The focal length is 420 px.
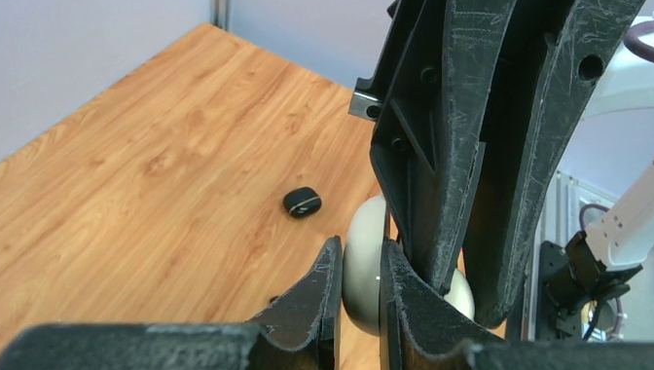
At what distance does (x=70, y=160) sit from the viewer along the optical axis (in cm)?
60.0

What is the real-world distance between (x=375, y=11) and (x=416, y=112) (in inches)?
27.29

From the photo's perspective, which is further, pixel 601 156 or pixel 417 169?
pixel 601 156

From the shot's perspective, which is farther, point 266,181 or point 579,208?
point 579,208

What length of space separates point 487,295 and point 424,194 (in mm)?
36

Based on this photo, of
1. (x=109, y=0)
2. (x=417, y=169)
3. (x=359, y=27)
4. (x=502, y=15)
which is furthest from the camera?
(x=359, y=27)

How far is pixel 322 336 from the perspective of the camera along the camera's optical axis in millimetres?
72

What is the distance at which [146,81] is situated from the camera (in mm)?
729

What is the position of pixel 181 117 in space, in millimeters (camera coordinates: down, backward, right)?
(-107, -696, -229)

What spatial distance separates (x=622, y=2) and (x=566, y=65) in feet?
0.072

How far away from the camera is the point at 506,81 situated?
0.412ft

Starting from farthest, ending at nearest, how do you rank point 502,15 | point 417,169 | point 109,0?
point 109,0, point 417,169, point 502,15

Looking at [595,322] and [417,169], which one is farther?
[595,322]

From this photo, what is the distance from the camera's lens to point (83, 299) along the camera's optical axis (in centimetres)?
48.8

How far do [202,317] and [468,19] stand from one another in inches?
18.66

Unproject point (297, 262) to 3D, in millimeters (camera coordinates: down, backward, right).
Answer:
(105, -574, -39)

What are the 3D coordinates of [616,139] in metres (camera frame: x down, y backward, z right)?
(-0.086, -0.745, 0.547)

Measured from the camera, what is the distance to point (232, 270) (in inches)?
21.56

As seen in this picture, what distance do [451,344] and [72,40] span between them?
2.226ft

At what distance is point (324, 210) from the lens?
0.640 meters

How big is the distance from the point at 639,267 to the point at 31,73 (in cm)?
80.8

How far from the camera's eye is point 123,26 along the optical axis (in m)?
0.674

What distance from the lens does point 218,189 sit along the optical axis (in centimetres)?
62.2
